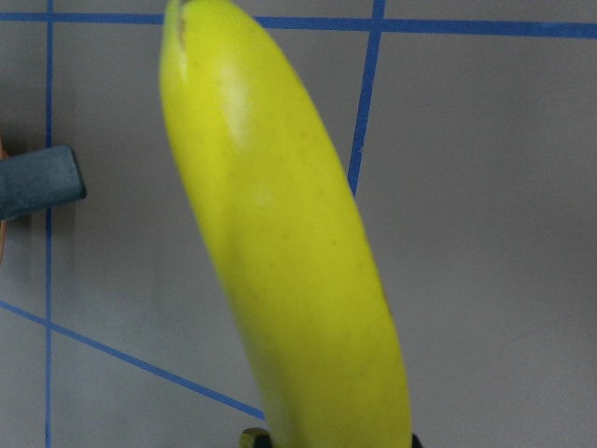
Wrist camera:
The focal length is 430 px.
<question>Does the spot at pixel column 423, row 165 sit beyond the 10 cm mark from the camera? True or false?</question>
<answer>True</answer>
<question>Compute the norm of the vector from the spot at pixel column 423, row 165 to the spot at pixel column 261, row 90. In centimetres, please.</question>
<answer>28.3</answer>
<question>The spot at pixel column 261, row 90 — depth (centimetres)?</question>
<answer>9.8</answer>
